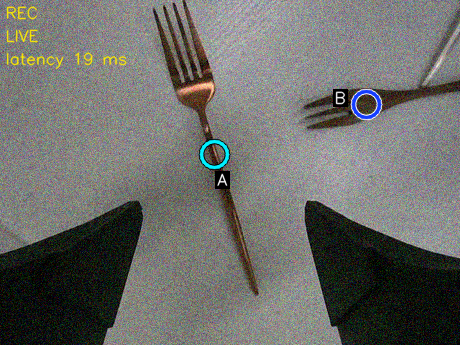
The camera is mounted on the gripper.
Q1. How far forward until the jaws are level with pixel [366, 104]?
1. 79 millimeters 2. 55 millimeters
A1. 1

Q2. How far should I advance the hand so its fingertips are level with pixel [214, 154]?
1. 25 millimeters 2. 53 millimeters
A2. 2

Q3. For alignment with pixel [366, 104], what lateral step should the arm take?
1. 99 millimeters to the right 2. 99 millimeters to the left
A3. 1

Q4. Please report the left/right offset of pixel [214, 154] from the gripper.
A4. 6 millimeters to the left

